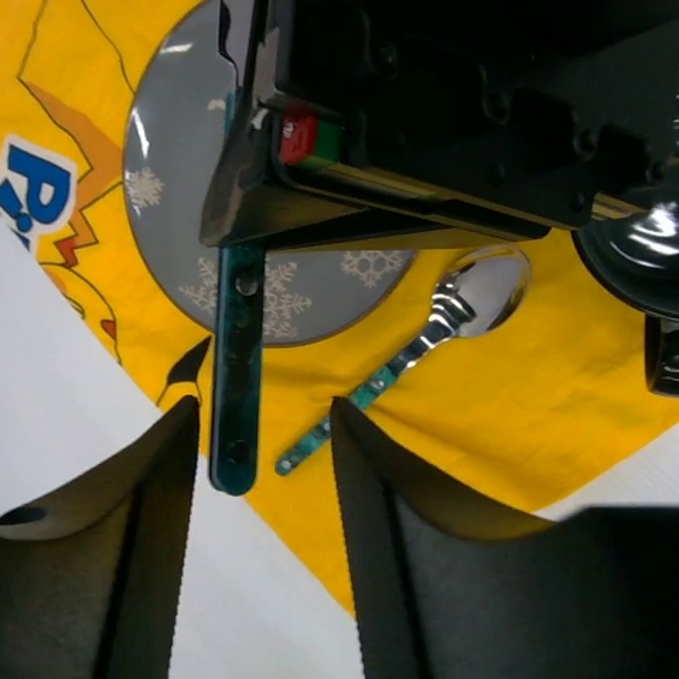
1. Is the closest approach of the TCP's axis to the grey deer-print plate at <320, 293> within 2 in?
Nope
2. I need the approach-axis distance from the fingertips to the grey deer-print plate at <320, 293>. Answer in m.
Approximately 0.158 m
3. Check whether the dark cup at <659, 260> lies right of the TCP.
Yep
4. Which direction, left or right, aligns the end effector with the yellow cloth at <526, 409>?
Right
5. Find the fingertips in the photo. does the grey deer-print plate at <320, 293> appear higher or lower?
Higher
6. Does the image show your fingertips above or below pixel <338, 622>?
Above
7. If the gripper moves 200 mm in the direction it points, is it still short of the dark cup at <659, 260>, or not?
Nope
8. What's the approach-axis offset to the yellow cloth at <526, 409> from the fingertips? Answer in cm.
Approximately 8.4 cm
